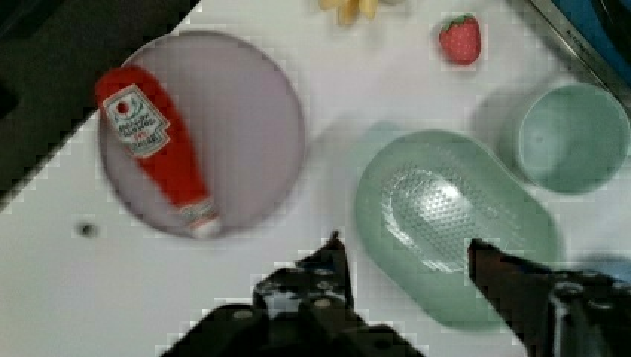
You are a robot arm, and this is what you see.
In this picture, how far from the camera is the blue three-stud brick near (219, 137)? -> This photo doesn't show any blue three-stud brick.
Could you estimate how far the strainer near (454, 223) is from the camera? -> 57.0 cm
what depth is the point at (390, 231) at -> 56.8 cm
